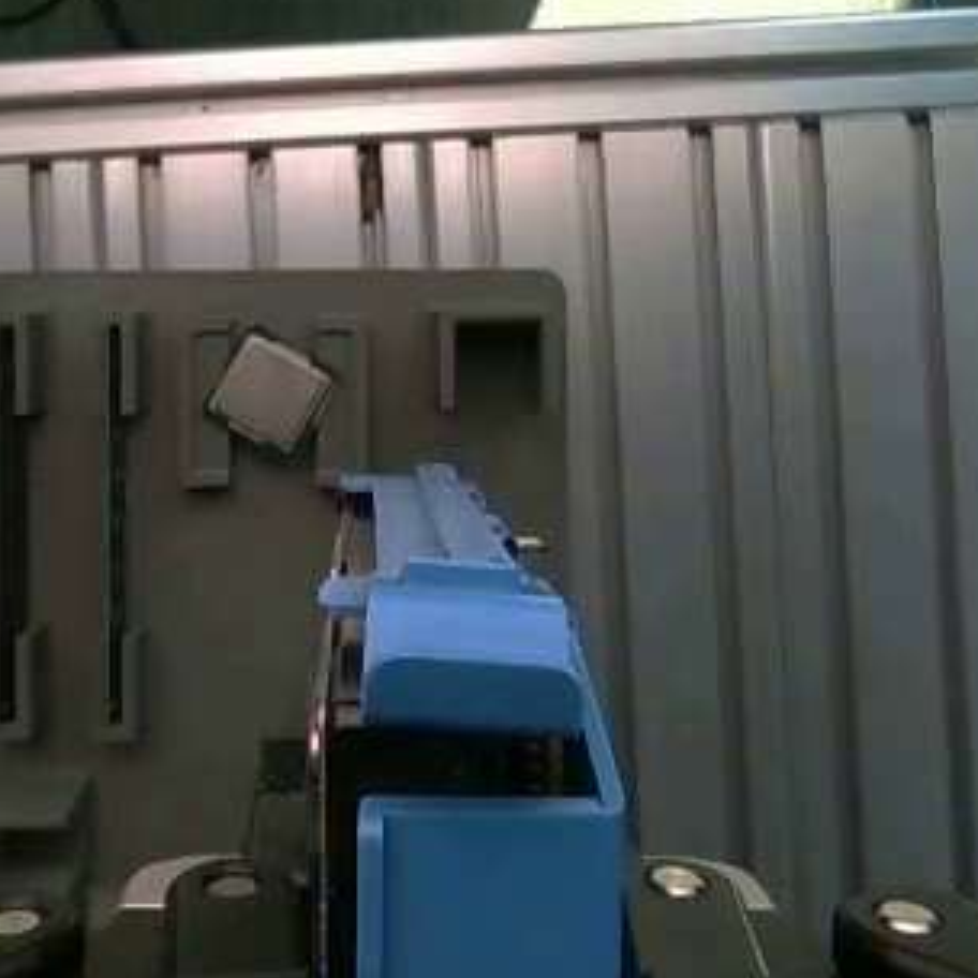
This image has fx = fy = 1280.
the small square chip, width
1.5 in

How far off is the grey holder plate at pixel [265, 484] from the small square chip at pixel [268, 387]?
1.4 in

